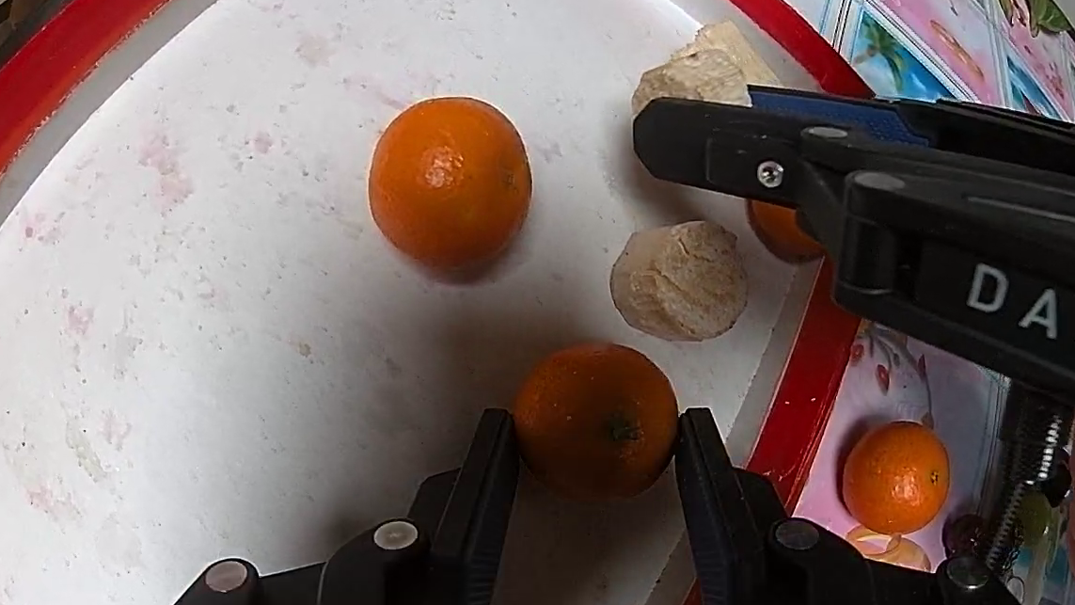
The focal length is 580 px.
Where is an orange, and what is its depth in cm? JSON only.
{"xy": [448, 178], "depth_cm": 10.5}
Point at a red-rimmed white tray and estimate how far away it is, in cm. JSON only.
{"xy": [155, 348], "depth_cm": 10.0}
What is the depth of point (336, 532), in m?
0.107
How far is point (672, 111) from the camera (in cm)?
12.0
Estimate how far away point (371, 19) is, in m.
0.143
